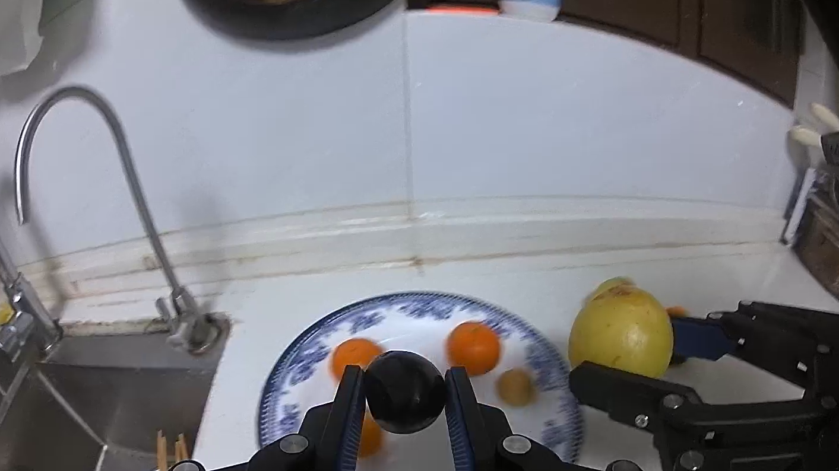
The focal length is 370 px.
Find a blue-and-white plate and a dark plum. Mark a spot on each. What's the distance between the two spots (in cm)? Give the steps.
Blue-and-white plate: pixel (551, 403), depth ~ 22.7 cm
Dark plum: pixel (405, 398), depth ~ 10.8 cm
Difference across the image ~ 11.1 cm
Depth difference = 22.7 - 10.8 = 11.9 cm
Total distance = sqrt(difference across the image**2 + depth difference**2) = sqrt(11.1**2 + 11.9**2) = 16.3 cm
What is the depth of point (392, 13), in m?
0.242
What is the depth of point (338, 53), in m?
0.259
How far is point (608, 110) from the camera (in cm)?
30.2
